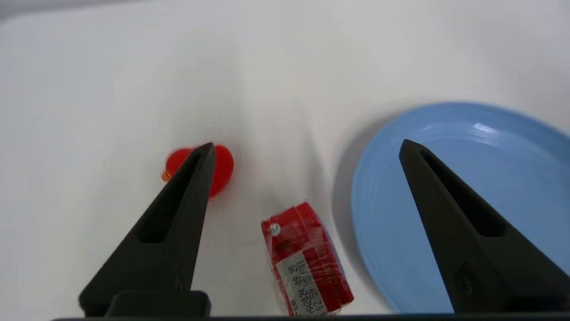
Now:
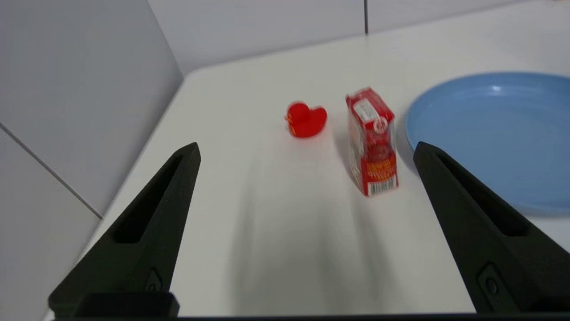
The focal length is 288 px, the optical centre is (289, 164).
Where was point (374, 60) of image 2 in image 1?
[300, 40]
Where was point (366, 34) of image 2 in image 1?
out of view
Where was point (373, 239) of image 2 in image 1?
out of view
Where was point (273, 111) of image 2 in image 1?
[149, 131]
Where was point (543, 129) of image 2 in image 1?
[505, 198]
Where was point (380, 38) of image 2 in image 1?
out of view
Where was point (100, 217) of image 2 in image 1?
out of view
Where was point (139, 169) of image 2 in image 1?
out of view
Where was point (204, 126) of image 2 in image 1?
[26, 156]
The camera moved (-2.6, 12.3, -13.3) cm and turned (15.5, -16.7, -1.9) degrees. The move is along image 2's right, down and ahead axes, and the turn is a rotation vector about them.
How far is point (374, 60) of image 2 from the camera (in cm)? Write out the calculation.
In image 1: (300, 40)
Lens distortion: small
Without the rotation = (300, 40) rotated by (-15.5, 16.7, 1.9) degrees = (387, 123)
Disparity in y = 123 - 60 = 63 px
Pixels from centre = 123 - 164 = -41 px
Depth = (focal length * move down - pixels from centre * move ahead) / disparity = (288 * 12.3 - (-41) * (-13.3)) / 63 = (3542.4 - 545.3) / 63 = 2997.1 / 63 = 47.6 cm
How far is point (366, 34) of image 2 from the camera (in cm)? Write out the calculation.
In image 1: out of view, so can't triangulate
Depth by eye: about 56.2 cm
